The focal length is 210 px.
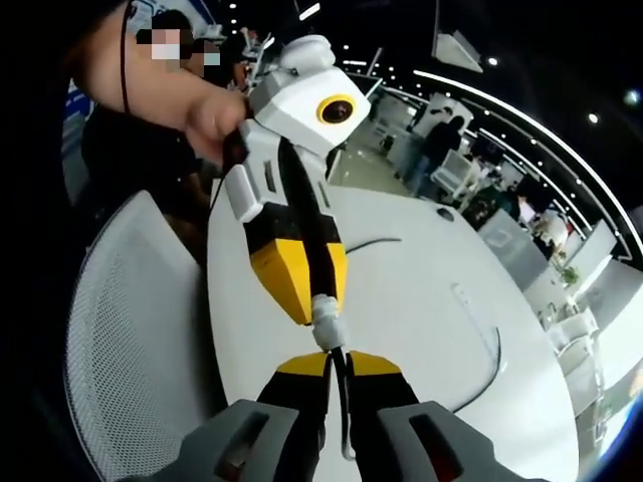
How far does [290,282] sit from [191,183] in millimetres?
837

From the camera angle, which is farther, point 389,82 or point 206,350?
point 389,82

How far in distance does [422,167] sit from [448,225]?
7.858ft

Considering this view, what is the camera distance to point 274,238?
10.5cm

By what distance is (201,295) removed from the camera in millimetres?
300

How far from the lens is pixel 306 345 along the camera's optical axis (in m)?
0.295

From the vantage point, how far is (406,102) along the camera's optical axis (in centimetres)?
361.4

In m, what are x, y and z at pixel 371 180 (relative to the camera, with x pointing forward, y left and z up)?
(2.971, -0.579, 1.023)

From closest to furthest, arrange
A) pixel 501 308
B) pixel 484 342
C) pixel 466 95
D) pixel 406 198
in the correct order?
1. pixel 484 342
2. pixel 501 308
3. pixel 406 198
4. pixel 466 95

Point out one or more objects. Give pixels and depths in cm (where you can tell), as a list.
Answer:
- gland [327,323]: 11.1 cm
- black cable [344,395]
- white mesh chair [122,332]

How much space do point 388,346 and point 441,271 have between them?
0.336 metres

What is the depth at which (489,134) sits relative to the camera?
3015 mm

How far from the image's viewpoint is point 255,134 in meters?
0.117

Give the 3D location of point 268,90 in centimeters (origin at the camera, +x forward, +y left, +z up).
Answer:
(10.1, 3.9, 9.9)

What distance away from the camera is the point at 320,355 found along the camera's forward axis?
0.098 metres

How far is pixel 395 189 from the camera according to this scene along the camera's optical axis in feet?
10.108

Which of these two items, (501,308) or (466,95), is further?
(466,95)

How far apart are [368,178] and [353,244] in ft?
9.046
